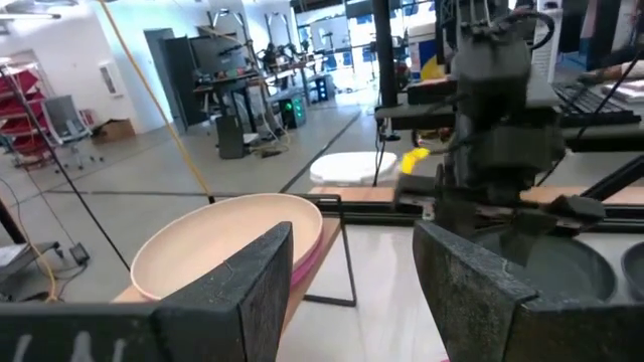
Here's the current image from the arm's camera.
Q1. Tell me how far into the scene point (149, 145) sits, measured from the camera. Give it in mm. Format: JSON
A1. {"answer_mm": 5138}

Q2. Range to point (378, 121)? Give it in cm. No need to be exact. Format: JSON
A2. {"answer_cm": 97}

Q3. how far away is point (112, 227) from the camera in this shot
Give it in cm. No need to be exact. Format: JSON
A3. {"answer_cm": 276}

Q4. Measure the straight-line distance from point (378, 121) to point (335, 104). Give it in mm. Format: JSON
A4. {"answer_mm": 4398}

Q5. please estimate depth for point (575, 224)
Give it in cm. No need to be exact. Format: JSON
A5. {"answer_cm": 31}

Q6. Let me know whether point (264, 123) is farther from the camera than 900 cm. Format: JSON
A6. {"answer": false}

